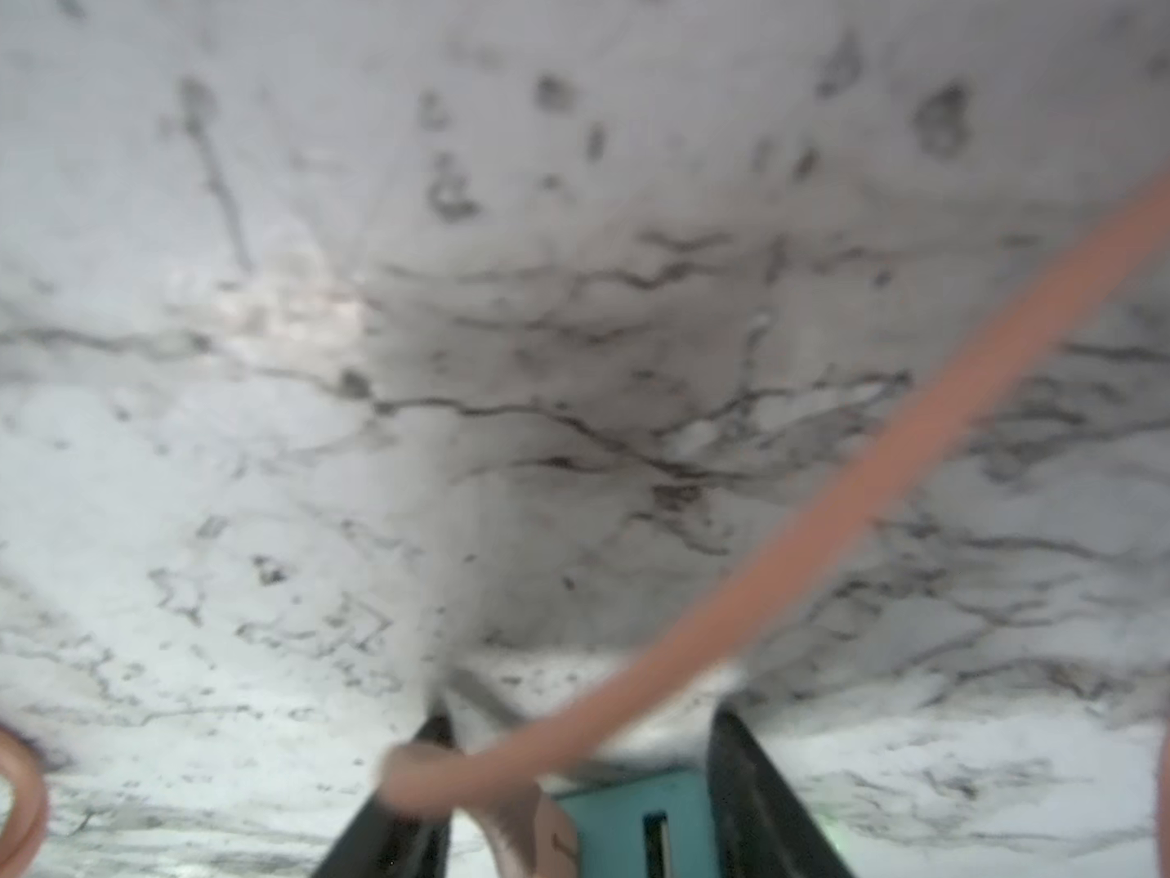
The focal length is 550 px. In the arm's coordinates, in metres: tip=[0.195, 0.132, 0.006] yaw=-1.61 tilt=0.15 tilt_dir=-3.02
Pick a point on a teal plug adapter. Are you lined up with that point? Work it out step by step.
Teal plug adapter: pixel (633, 847)
Going straight down, the gripper lands at: (586, 741)
Error right in the picture ≈ 0.008 m
Error up in the picture ≈ -0.014 m
Picture right, in the arm's axes = (cos(yaw), sin(yaw)) = (cos(-1.61), sin(-1.61)) = (-0.039, -0.999)
Picture up, in the arm's axes = (-sin(yaw), cos(yaw)) = (0.999, -0.039)
Move = error right × picture right + error up × picture up = 0.008 × (-0.039, -0.999) + (-0.014) × (0.999, -0.039) = (-0.014, -0.007) m
Target = tip + move = (0.195, 0.132) + (-0.014, -0.007) = (0.181, 0.125) m
Length of the move = √((-0.014)² + (-0.007)²) = 0.016 m
Lined up (within 0.02 m)? 0.016 < 0.02, so yes
